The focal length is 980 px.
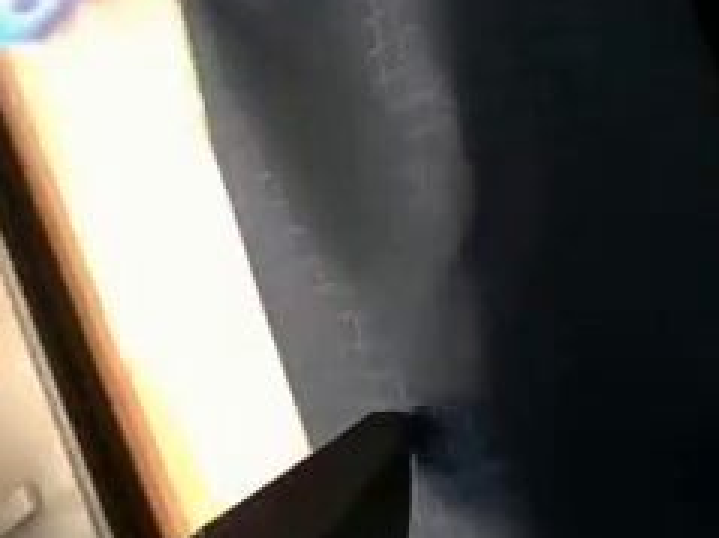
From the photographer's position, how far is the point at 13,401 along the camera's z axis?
9.703 feet

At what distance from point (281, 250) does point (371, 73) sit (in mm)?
27

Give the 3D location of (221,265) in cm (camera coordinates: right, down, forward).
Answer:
(-4.7, -0.1, 35.8)

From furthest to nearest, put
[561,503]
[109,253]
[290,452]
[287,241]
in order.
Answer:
1. [109,253]
2. [290,452]
3. [287,241]
4. [561,503]

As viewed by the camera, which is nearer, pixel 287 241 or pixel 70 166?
pixel 287 241

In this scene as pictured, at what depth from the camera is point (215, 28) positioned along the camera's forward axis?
12.8 centimetres

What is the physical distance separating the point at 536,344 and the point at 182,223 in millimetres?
284

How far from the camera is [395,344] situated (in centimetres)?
11.2

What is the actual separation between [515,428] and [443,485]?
12mm

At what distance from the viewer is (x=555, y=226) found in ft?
0.334

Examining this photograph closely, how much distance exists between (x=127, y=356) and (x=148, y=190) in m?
0.081

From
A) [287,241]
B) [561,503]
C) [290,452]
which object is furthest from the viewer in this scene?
[290,452]

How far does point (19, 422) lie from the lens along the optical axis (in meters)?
2.950

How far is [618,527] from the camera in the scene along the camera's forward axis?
0.333 feet

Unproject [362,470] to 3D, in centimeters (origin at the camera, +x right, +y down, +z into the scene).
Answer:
(0.1, 1.7, 8.5)

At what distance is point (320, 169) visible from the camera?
0.391ft

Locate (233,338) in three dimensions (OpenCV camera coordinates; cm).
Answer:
(-4.4, 2.5, 36.1)

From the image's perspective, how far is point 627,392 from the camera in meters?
0.102

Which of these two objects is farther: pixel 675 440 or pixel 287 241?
pixel 287 241

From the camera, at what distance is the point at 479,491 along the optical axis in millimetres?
105

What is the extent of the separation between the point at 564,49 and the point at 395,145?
0.84 inches

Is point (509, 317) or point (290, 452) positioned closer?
point (509, 317)

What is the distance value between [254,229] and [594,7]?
5.3cm
